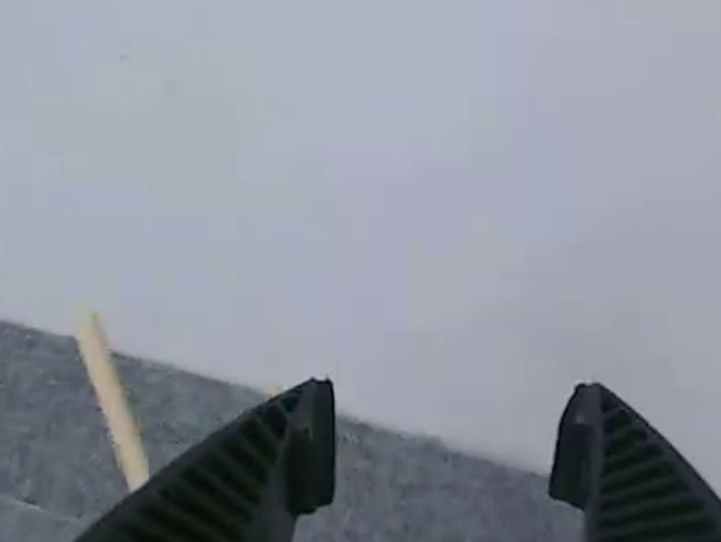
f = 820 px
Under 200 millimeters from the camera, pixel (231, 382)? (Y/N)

N.

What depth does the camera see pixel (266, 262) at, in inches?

17.3 inches.

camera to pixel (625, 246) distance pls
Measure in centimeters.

38.4 centimeters.

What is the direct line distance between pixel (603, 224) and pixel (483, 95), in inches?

3.4 inches.

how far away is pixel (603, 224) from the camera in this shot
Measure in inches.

14.9 inches.

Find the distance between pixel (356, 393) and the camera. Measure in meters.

0.482 meters.

